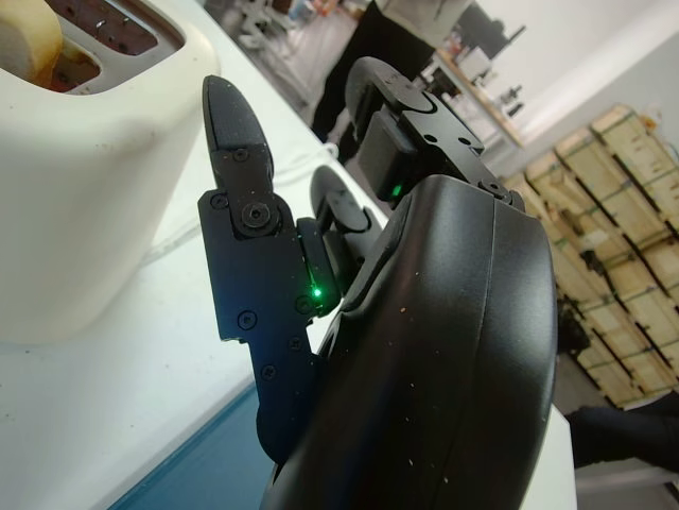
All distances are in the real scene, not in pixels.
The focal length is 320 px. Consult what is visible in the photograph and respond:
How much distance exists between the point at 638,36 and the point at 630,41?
0.053 metres

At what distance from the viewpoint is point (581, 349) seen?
2303mm

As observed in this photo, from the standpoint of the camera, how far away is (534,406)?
0.171 ft

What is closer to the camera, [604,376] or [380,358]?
[380,358]

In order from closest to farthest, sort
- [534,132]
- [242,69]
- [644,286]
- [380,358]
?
[380,358] < [242,69] < [644,286] < [534,132]

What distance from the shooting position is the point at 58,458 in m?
0.154

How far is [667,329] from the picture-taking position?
6.836 feet

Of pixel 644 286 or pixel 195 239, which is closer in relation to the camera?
pixel 195 239

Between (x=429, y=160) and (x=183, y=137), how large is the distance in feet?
0.323

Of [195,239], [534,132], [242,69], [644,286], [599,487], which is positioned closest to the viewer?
[195,239]

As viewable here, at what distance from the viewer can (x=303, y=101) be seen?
7.111ft

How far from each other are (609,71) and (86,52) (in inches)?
128.96

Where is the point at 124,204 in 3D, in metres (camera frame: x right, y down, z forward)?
(-0.076, -0.017, 0.119)

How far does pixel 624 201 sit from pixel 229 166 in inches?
113.26

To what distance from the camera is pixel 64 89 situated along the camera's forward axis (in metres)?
0.113

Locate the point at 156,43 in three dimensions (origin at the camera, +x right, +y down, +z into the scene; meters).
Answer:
(-0.074, -0.088, 0.136)

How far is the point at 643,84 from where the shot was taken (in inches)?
83.91

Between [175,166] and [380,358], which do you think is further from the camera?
[175,166]

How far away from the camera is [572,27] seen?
2339 millimetres

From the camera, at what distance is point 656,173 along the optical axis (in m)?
2.007

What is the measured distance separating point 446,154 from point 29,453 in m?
0.226

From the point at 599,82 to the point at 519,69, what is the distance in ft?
1.892

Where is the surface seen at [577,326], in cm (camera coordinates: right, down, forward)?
(178.6, 55.2, 225.8)
